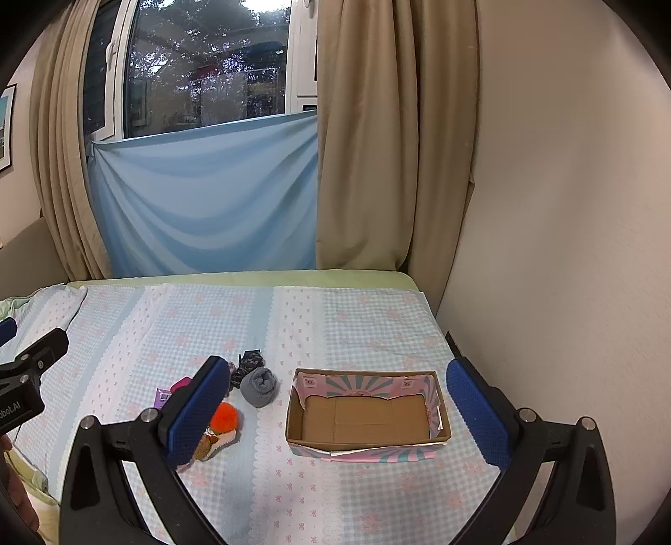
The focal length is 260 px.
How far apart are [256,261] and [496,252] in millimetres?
1004

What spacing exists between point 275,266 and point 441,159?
0.858 metres

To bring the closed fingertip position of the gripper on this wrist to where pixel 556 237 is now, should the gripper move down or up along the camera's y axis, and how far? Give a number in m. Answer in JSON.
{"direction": "up", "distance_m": 0.149}

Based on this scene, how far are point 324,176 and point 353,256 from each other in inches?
13.24

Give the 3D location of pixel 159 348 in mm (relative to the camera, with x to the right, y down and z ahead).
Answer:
(-543, 197, 636)

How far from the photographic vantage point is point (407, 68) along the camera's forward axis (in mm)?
559

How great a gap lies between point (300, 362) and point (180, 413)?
614 millimetres

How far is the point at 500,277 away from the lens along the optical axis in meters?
0.683

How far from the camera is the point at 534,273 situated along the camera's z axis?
0.532 m

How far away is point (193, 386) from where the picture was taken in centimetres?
7.9

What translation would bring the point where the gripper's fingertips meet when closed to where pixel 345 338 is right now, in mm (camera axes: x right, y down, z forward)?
(25, 118, 601)

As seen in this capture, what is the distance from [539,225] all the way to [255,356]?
817 millimetres

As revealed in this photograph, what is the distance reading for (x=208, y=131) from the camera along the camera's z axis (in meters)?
0.823

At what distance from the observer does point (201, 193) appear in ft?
3.168

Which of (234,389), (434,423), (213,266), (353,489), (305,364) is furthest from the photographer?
(213,266)

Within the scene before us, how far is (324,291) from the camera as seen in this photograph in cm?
89.6

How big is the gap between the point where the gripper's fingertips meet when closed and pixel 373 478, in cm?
45.2

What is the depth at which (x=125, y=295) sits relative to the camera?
2.646 ft

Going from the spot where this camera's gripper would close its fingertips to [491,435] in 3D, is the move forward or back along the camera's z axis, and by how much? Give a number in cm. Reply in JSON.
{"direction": "back", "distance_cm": 6.3}

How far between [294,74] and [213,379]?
3.449 feet

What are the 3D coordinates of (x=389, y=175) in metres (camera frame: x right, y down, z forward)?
(0.173, -0.359, 0.785)

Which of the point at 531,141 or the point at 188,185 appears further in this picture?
the point at 188,185

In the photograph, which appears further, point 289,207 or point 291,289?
point 289,207

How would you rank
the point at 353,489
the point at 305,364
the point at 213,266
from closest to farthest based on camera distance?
1. the point at 353,489
2. the point at 305,364
3. the point at 213,266

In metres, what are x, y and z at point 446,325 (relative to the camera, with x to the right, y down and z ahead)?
(0.466, 0.178, 1.019)

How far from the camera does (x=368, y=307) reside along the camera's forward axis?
2.744 feet

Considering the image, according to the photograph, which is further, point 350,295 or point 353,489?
point 350,295
